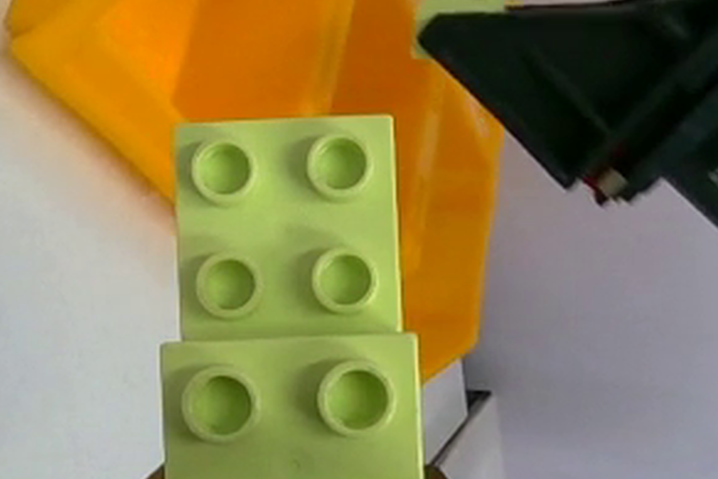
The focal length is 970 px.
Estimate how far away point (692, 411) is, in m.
0.81
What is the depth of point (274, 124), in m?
0.13
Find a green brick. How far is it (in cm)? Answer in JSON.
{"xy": [293, 433], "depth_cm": 12.4}
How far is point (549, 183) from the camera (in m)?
0.78
